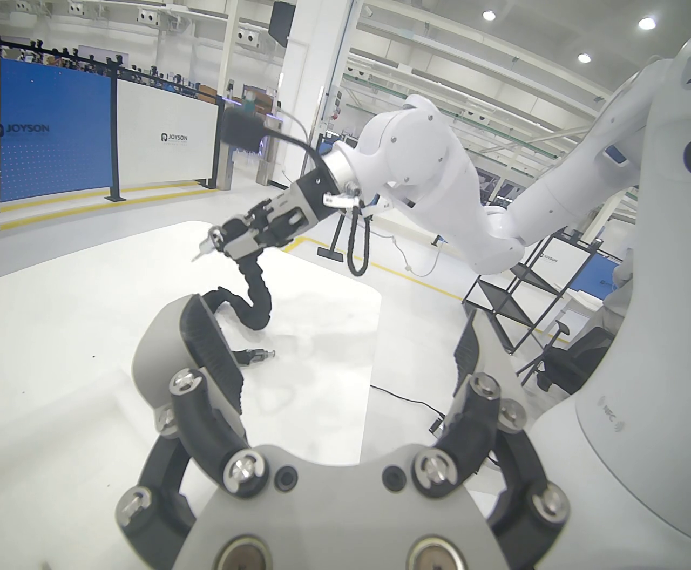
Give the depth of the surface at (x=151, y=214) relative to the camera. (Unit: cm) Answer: Around 251.7 centimetres.
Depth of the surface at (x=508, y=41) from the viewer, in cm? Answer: Approximately 357.6 centimetres.
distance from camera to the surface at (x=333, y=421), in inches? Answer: Close to 13.5 inches.
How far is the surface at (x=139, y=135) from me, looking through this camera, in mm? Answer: 2459 millimetres, roughly.
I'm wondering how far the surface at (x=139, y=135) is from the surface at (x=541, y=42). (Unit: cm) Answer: About 551.4 centimetres, straight-line.
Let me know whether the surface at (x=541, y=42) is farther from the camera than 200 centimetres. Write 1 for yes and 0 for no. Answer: 1
